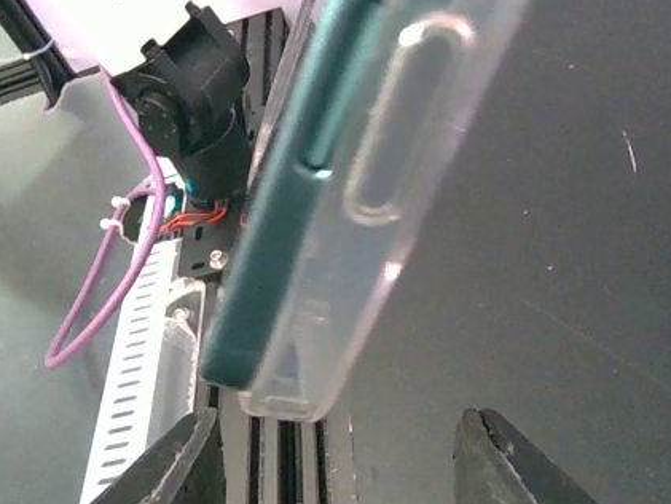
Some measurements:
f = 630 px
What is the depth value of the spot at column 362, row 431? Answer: The camera is 36.0 cm from the spot at column 362, row 431.
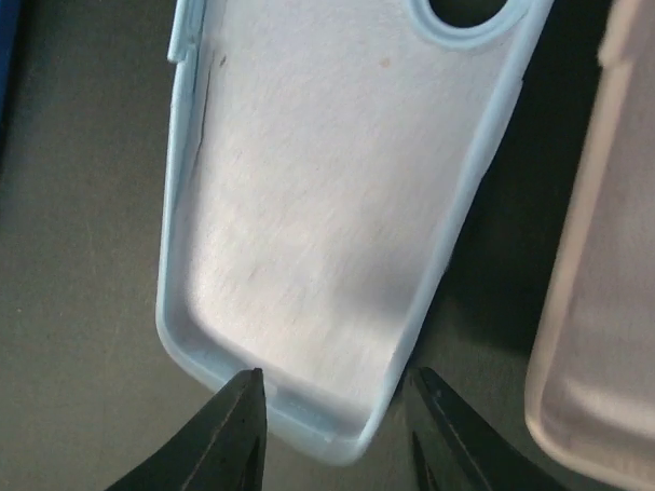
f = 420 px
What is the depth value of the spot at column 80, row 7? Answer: The camera is 12.3 cm from the spot at column 80, row 7.
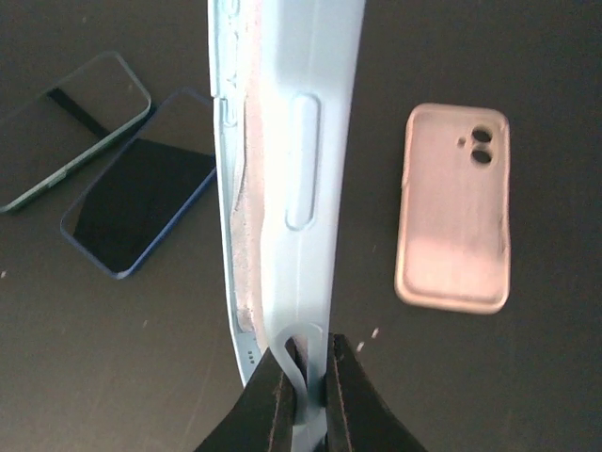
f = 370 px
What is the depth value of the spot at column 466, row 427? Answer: The camera is 24.1 cm from the spot at column 466, row 427.
